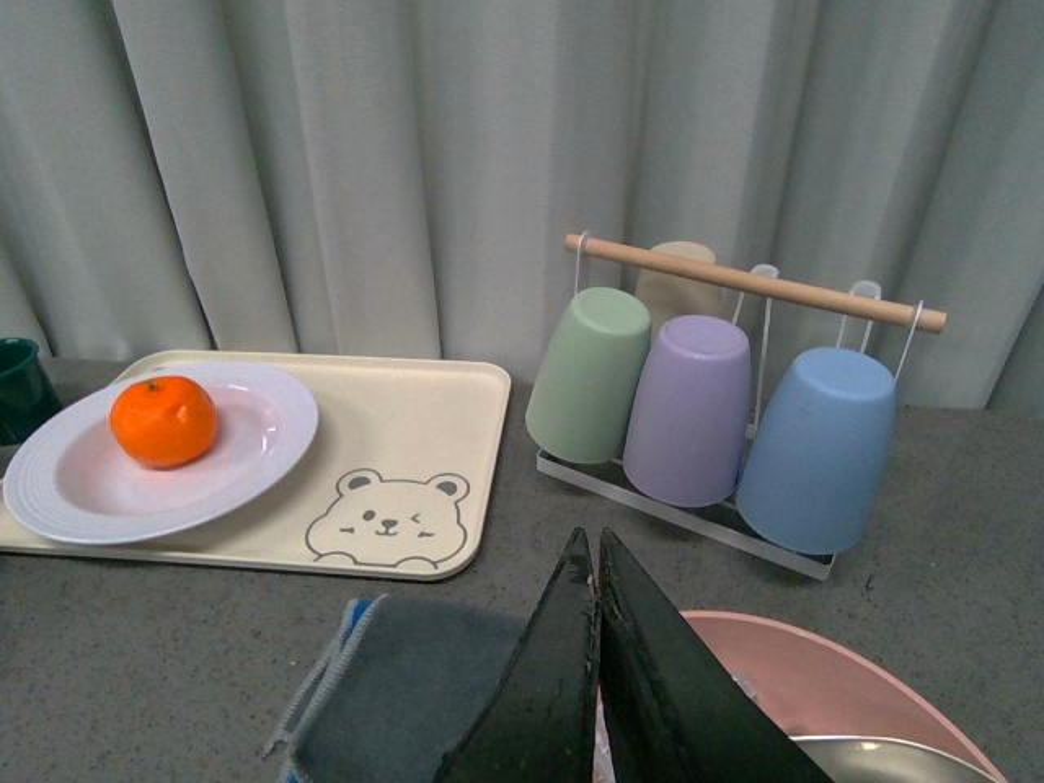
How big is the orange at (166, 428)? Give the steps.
True span ≈ 7.1 cm
Edge pixels: (150, 379), (179, 465)
Span in the image = √((179 - 150)² + (465 - 379)²) = 91 px
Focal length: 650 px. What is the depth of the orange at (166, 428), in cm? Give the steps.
Distance from the camera = focal length × true span / span in the image = 650 × 7.1 / 91 = 50.7 cm
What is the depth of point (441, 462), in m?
0.533
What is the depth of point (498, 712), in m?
0.064
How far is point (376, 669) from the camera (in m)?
0.357
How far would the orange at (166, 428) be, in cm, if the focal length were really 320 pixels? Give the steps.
Distance from the camera = focal length × true span / span in the image = 320 × 7.1 / 91 = 25.0 cm
